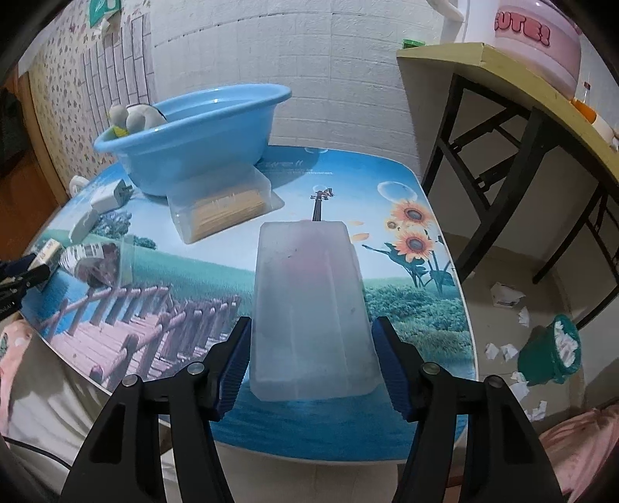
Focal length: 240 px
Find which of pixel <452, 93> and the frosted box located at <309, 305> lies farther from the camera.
Pixel <452, 93>.
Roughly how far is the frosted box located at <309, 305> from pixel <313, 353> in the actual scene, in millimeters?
Roughly 29 millimeters.
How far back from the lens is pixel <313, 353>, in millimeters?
Roughly 120 millimeters.
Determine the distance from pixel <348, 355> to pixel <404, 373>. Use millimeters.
Roughly 50 millimeters.
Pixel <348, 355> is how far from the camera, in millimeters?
Roughly 120 millimeters.
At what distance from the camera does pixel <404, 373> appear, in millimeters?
Roughly 73 millimeters.
